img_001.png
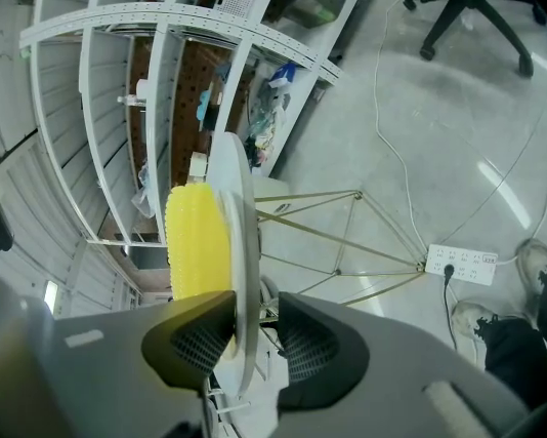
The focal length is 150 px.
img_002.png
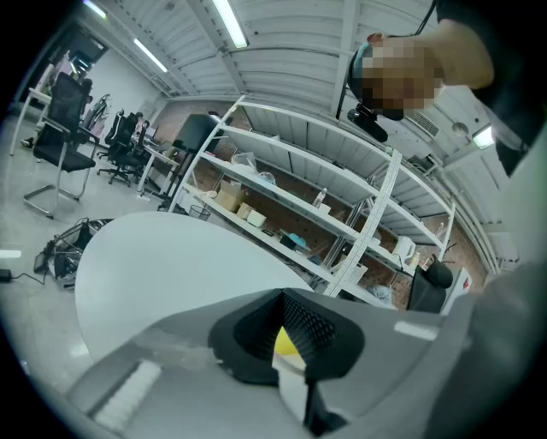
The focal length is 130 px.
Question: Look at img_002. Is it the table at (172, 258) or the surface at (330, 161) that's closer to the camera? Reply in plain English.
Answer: That would be the table at (172, 258).

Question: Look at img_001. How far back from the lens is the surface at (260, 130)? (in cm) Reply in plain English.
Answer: 107.9 centimetres from the camera.

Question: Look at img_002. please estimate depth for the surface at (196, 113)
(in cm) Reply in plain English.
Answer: 226.1 centimetres, roughly.

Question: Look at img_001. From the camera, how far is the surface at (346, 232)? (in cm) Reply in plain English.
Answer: Somewhere near 71.2 centimetres.

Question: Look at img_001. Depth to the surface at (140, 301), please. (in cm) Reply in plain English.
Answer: Estimated at 343.9 centimetres.

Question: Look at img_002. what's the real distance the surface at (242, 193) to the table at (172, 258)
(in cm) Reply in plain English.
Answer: ~113.2 centimetres

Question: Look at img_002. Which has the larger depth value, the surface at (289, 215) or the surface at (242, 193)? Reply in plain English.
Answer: Farther: the surface at (289, 215)

